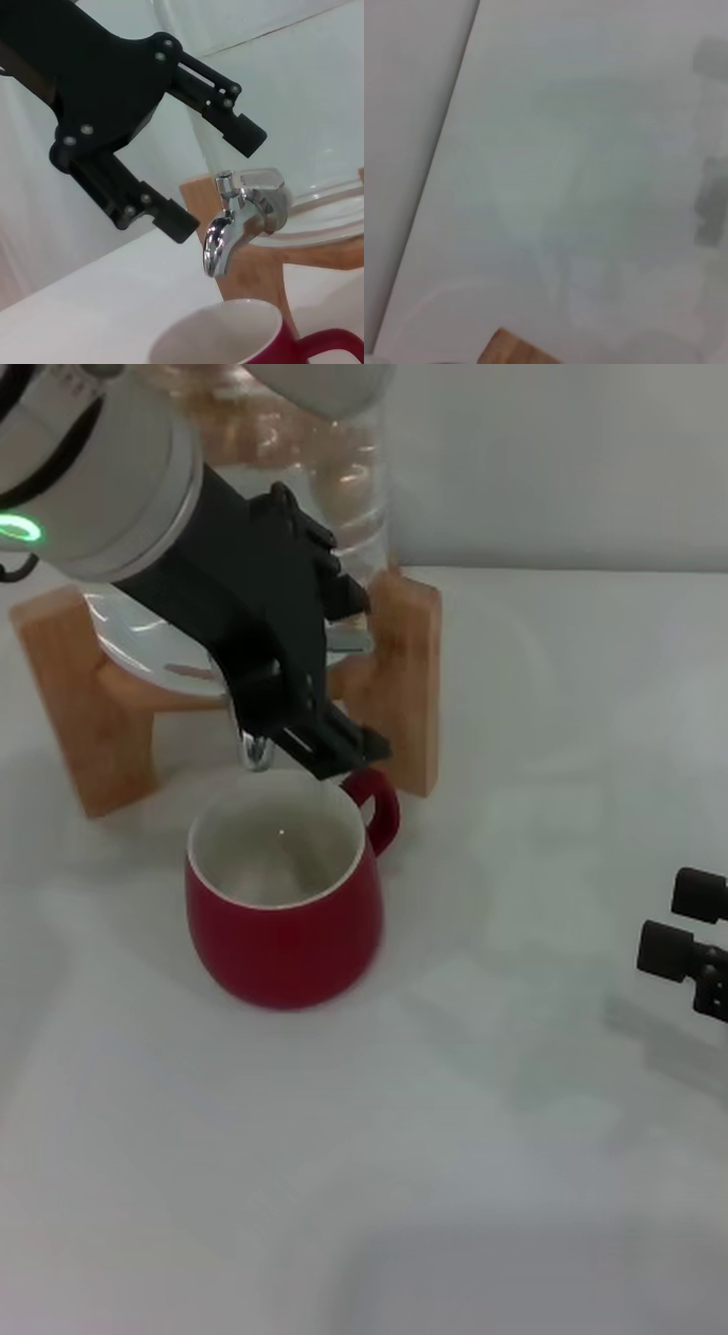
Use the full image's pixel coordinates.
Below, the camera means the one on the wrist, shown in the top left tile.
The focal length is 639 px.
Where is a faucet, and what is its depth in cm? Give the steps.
Position in the image: (241, 217)
Endpoints: (214, 218), (281, 229)
Apparent size = sqrt((281 - 214)**2 + (229 - 218)**2) = 68 px
Real size ~ 4.2 cm
Depth = focal length * real size / apparent size = 639 * 4.2 / 68 = 39.5 cm
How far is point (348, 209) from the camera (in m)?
0.376
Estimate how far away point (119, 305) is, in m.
0.692
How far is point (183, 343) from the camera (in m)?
0.398
